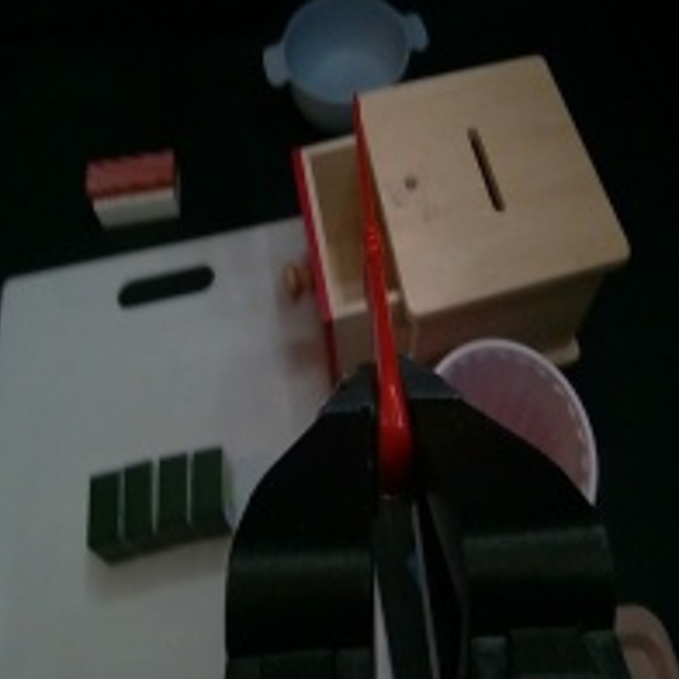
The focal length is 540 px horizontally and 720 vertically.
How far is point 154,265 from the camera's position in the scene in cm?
45.9

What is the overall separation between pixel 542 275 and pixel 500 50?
30.1 cm

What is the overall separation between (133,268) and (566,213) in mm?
339

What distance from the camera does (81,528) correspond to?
0.380 m

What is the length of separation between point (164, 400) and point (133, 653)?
0.431 feet

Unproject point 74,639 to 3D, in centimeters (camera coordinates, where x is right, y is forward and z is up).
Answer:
(-16.9, 35.5, -14.4)

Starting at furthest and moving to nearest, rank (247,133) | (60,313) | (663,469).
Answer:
(247,133) > (60,313) > (663,469)

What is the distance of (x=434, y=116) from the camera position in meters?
0.375

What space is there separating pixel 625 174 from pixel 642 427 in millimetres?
192

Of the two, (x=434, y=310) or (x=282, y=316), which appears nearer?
(x=434, y=310)

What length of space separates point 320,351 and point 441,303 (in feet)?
0.433

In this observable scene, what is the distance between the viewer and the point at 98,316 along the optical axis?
441mm

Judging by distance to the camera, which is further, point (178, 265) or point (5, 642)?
point (178, 265)

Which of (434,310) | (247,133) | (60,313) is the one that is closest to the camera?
(434,310)

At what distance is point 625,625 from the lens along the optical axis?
1.127ft

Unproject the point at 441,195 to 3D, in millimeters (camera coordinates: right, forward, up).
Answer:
(67, 350, 70)

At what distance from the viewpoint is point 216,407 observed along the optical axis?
1.349ft

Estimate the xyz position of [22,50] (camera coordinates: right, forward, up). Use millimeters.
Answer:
(-322, 555, 220)

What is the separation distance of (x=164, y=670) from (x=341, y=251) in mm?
262

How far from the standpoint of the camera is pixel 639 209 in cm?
47.4

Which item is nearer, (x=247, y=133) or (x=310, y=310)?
(x=310, y=310)

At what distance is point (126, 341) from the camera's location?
433mm

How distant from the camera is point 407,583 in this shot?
1.197ft
